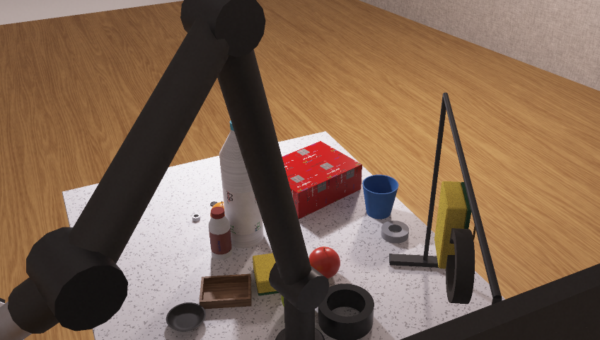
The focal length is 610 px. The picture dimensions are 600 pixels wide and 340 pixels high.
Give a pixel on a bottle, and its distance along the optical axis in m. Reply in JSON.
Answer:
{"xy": [239, 196], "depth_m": 1.350}

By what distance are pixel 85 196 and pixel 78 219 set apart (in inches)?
42.24

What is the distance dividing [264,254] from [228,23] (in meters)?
0.734

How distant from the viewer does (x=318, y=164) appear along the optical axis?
62.78 inches

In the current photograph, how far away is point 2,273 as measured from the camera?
2333 millimetres

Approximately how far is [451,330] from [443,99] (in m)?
0.741

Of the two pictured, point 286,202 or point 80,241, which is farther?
point 286,202

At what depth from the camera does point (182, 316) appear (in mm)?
1235

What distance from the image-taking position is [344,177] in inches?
61.71

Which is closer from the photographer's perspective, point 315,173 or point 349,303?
point 349,303

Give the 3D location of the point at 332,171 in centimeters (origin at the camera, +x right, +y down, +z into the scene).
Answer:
(8.5, 0.3, 156.6)

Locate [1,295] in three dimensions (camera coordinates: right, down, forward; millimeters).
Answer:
(-1095, 461, 2226)

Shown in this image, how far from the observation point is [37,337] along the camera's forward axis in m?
2.049

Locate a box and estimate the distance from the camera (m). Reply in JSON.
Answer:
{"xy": [320, 177], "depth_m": 1.541}

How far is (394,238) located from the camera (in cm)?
142.7

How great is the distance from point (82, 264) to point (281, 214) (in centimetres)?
39.3

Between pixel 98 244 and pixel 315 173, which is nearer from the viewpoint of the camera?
pixel 98 244

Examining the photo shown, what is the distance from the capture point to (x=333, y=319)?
116.2cm

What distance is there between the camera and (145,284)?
132.4cm
